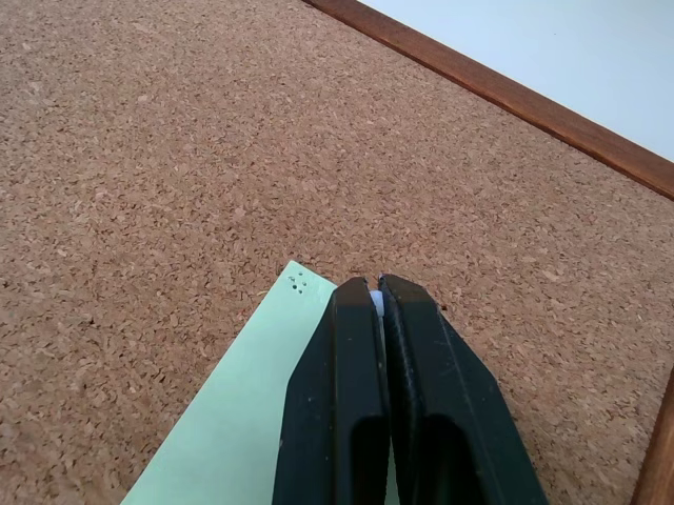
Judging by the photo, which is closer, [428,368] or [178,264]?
[428,368]

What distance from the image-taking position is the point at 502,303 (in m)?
0.114

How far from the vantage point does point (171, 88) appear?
0.149m

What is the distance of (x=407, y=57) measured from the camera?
17.8cm

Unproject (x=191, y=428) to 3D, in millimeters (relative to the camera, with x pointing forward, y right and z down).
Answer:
(88, -30, 37)

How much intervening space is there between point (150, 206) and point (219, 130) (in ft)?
0.123

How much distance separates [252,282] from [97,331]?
0.038 metres

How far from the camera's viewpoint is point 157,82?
0.150 metres

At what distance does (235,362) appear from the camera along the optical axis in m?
0.097

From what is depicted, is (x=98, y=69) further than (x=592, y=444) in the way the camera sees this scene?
Yes

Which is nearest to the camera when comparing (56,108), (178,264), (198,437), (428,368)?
(428,368)

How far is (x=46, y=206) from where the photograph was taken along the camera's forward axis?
0.115m

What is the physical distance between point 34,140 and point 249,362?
0.330 feet

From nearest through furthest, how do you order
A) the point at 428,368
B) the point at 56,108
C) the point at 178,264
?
the point at 428,368
the point at 178,264
the point at 56,108

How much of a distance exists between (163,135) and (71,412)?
8.7cm

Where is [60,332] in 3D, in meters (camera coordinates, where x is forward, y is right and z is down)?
(0.096, -0.064, 0.019)

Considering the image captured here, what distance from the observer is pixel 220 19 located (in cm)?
17.8

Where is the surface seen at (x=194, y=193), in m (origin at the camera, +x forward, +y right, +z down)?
(0.124, -0.041, -0.018)

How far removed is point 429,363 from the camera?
0.221 feet

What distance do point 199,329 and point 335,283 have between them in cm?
3.6

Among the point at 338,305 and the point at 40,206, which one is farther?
the point at 40,206

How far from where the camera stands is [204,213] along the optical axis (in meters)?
0.120

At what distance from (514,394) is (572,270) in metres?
0.046
